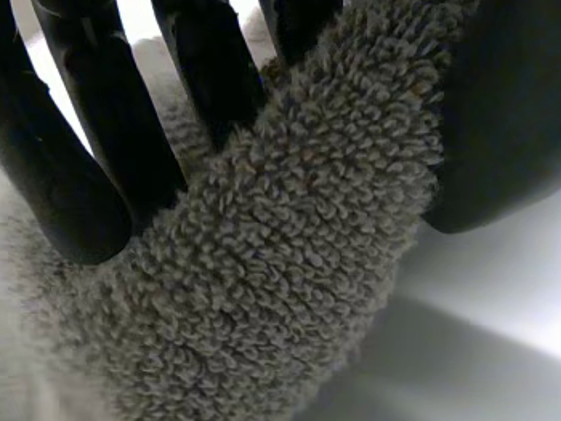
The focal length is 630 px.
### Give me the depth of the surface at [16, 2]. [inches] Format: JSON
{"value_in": 27.9}

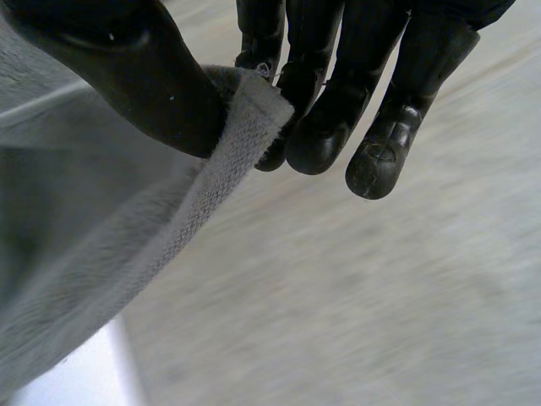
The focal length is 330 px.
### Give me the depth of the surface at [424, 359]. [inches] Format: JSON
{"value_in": 18.5}

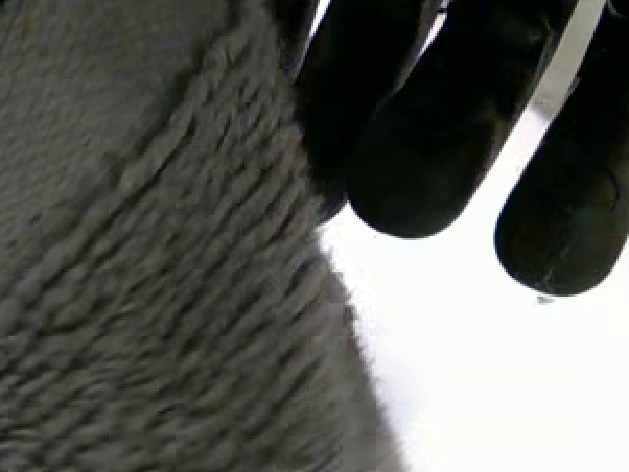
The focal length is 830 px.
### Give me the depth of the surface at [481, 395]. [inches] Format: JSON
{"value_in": 14.9}

